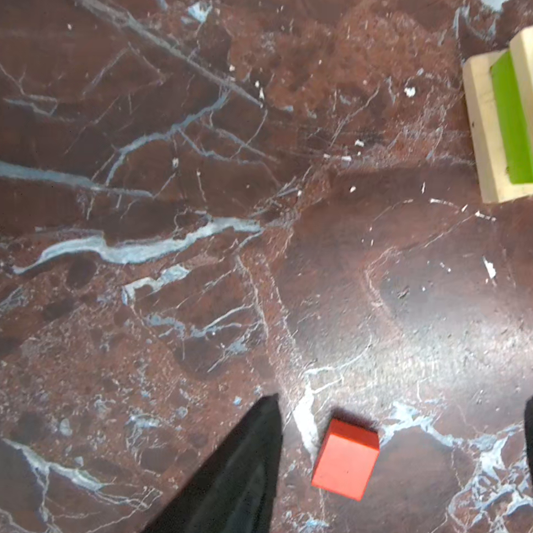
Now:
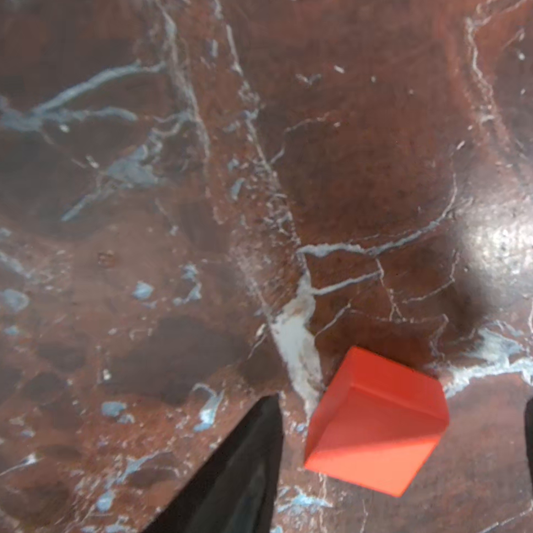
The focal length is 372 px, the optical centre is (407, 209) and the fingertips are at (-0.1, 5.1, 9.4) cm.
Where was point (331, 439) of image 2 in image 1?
[322, 468]
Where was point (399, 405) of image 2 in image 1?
[353, 444]
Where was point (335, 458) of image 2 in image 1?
[325, 477]
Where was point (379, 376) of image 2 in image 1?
[345, 432]
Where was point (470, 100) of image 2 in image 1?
[371, 299]
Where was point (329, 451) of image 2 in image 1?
[322, 475]
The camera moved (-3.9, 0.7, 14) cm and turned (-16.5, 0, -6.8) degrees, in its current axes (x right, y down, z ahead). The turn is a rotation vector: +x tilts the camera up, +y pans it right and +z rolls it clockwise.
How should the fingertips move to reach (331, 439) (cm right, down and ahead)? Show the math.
Match in image 1: (322, 468)
Lens distortion: small, but non-square pixels can throw off triangulation
Depth ≈ 9.8 cm
Right of the camera ≈ -2.0 cm
Down from the camera ≈ 5.7 cm
From the fingertips = (right, down, depth) - fingertips = (-2.0, 5.7, 9.8) - (-0.1, 5.1, 9.4) = (-1.9, 0.6, 0.4) cm
Between the fingers? yes
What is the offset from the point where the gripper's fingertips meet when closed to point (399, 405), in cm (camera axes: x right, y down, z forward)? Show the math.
Match in image 1: (353, 444)
Lens distortion: small, but non-square pixels can throw off triangulation
Depth ≈ 9.7 cm
Right of the camera ≈ -0.2 cm
Down from the camera ≈ 4.8 cm
From the fingertips = (right, down, depth) - fingertips = (-0.2, 4.8, 9.7) - (-0.1, 5.1, 9.4) = (-0.1, -0.3, 0.3) cm
Between the fingers? yes
